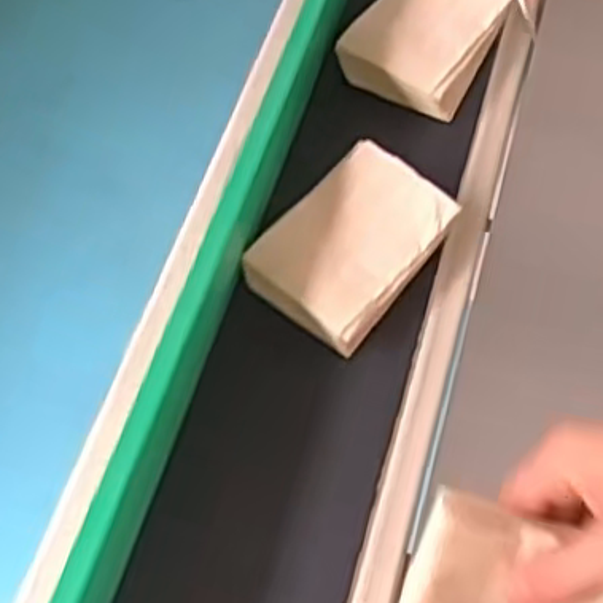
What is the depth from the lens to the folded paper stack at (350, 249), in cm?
54.4
